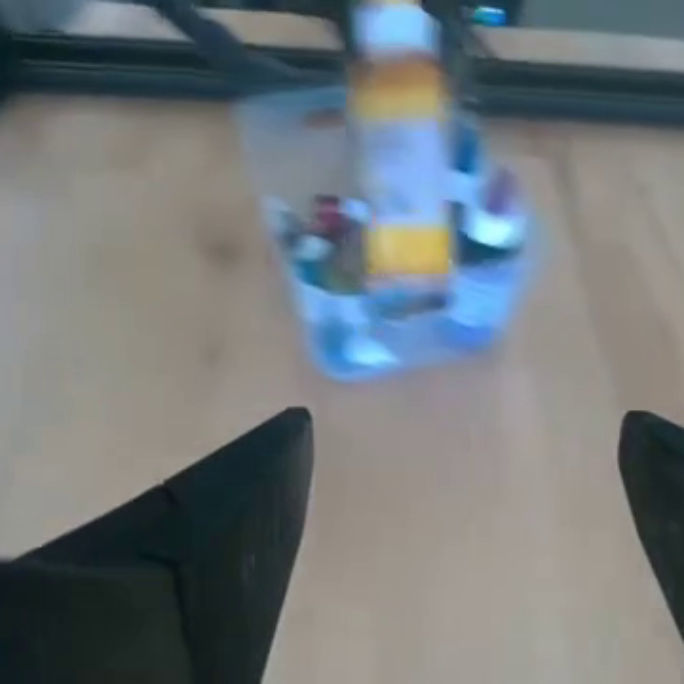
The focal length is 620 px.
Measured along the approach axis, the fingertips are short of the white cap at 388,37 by 140 mm.
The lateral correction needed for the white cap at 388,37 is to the left.
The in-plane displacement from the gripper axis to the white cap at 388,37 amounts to 17 mm left and 81 mm up.
